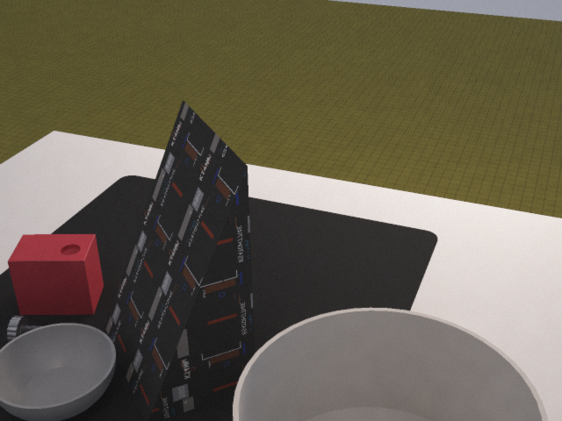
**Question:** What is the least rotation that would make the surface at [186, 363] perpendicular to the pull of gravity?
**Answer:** 90 deg

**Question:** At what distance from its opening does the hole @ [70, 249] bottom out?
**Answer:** 0.4 cm

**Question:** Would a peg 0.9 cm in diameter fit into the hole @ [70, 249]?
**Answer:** Yes

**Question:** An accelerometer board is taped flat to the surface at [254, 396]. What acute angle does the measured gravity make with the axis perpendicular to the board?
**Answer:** 89 deg

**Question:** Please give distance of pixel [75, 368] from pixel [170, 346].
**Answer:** 10.6 cm

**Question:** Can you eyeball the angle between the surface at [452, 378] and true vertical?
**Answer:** 2 deg

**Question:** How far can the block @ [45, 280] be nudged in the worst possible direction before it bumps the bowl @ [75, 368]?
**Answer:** 5.3 cm

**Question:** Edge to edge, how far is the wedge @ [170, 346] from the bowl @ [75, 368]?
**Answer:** 1.6 cm

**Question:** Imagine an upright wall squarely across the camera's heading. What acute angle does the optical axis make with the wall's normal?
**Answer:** 30 deg

